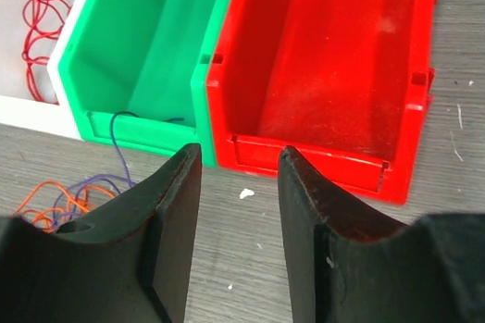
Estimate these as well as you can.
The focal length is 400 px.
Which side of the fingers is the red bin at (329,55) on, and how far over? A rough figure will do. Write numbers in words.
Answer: Right: three inches.
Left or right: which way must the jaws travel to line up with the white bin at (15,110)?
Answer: Left.
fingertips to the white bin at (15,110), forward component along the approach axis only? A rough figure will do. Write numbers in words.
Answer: Five inches.
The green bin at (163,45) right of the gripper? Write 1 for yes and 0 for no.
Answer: 0
